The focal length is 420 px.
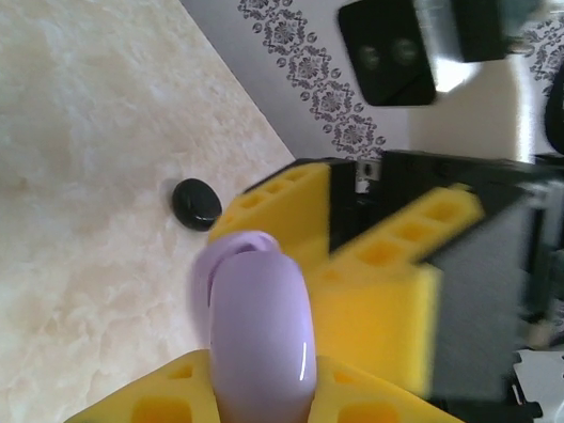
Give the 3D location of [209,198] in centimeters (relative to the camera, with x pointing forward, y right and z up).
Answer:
(37.3, -6.4, 1.2)

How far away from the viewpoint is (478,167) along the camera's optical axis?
0.452ft

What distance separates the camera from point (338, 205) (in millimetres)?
182

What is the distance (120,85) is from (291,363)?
36.8cm

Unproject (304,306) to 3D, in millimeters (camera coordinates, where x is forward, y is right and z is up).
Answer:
(79, 4, -18)

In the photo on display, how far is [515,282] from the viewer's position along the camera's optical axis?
115mm

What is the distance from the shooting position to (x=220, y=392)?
7.1 centimetres

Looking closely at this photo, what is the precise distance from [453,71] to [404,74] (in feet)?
0.052

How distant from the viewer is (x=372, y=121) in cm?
63.1

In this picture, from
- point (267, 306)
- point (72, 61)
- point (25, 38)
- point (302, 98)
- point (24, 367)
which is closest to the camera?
point (267, 306)

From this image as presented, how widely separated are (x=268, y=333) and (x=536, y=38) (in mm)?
609

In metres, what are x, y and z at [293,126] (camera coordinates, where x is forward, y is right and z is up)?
(0.665, 0.017, 0.132)

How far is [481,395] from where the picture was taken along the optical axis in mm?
119

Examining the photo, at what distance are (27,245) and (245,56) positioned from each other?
481mm

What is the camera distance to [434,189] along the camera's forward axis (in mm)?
157

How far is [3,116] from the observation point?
26.6cm

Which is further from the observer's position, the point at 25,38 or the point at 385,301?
the point at 25,38

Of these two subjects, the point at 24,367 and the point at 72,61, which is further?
the point at 72,61

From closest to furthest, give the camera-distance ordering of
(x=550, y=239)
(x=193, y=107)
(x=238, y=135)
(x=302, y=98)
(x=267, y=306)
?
(x=267, y=306) < (x=550, y=239) < (x=193, y=107) < (x=238, y=135) < (x=302, y=98)

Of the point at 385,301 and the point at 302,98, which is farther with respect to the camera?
the point at 302,98

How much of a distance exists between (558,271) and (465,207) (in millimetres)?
42

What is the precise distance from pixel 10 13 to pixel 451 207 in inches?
13.89

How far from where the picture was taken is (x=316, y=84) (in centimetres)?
62.9
